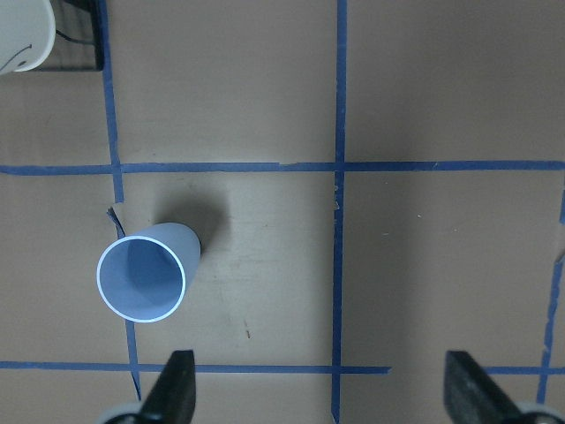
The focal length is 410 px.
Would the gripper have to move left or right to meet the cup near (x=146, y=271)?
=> From what I can see, left.
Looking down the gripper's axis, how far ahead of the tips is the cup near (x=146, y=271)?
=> Around 26.7 cm forward.
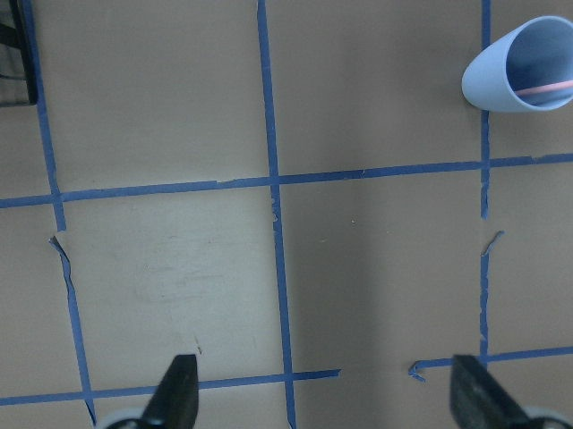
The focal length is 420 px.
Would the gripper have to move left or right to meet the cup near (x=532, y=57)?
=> From what I can see, right.
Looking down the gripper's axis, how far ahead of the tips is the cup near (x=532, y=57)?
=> Around 27.6 cm forward.
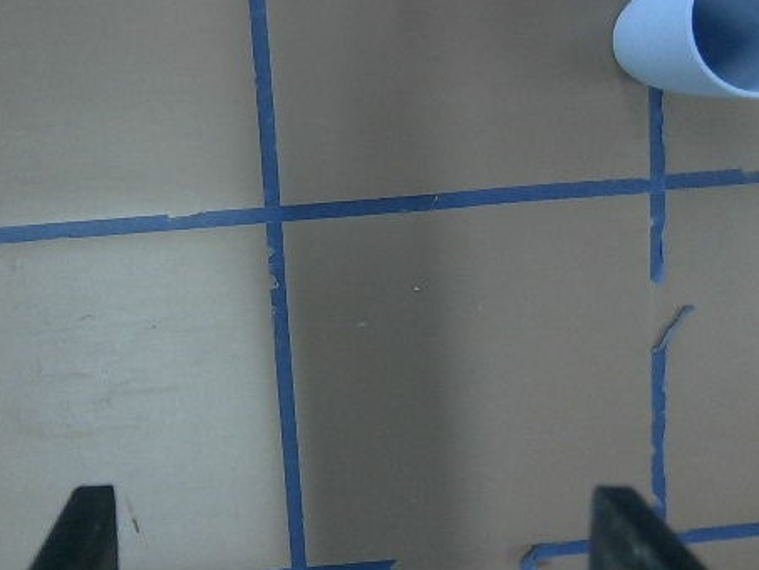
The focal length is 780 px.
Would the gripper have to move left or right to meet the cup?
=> From what I can see, right.
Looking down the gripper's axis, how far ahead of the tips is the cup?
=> Around 30.6 cm forward.
